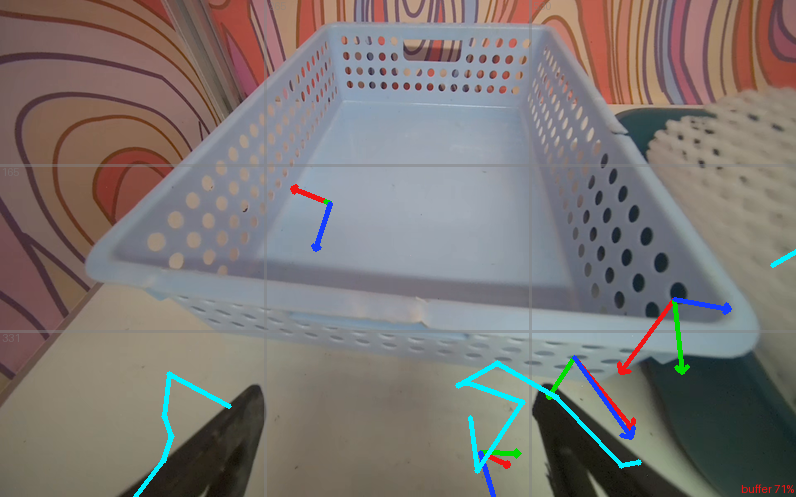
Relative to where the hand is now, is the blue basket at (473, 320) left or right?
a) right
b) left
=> a)
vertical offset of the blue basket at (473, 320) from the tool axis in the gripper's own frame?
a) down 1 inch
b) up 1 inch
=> b)
